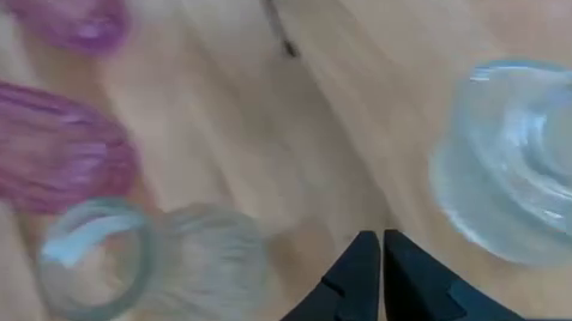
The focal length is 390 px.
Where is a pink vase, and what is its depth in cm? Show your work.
Pixel: (41, 150)
Endpoints: (26, 208), (50, 95)
Apparent size = √((50 - 26)² + (208 - 95)²) = 116 px
Real size ≈ 6.3 cm
Distance = focal length · real size / apparent size = 390 · 6.3 / 116 = 21.2 cm
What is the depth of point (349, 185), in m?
0.23
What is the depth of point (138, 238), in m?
0.12
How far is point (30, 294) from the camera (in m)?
0.23
